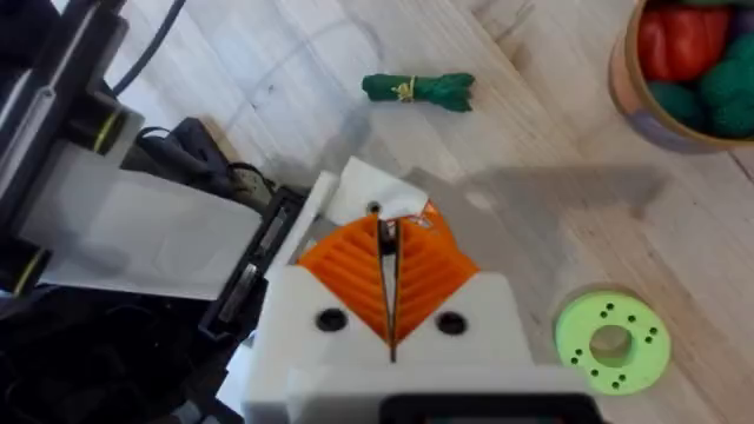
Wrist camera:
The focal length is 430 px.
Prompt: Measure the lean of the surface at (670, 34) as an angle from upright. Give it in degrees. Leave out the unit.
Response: 67

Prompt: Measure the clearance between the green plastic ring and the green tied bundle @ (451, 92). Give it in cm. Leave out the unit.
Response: 19.3

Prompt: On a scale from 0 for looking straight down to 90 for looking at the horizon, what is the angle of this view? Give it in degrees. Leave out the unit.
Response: 16

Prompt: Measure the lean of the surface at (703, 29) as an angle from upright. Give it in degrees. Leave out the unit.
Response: 76

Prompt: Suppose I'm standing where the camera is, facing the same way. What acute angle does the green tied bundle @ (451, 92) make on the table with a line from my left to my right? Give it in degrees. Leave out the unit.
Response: 2

